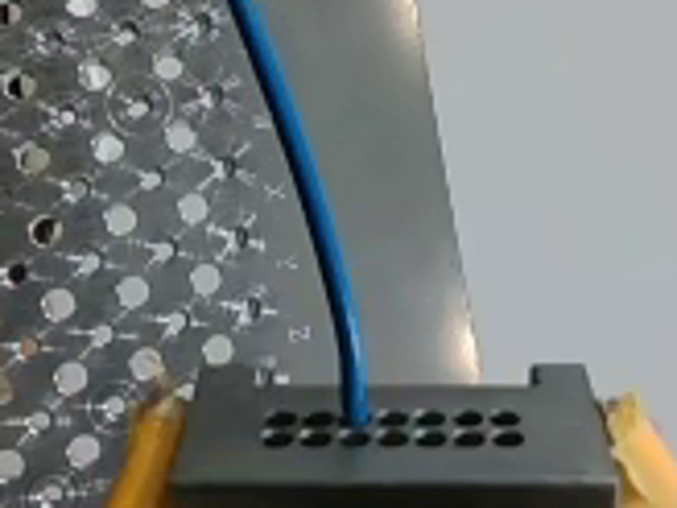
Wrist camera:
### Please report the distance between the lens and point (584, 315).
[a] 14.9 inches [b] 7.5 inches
[a]

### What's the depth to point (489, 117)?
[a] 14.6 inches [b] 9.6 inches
[a]

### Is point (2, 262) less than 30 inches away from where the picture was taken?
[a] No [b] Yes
[b]

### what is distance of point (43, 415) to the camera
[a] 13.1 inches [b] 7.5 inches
[a]

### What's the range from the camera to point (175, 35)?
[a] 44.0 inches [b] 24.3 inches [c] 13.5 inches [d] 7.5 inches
[c]

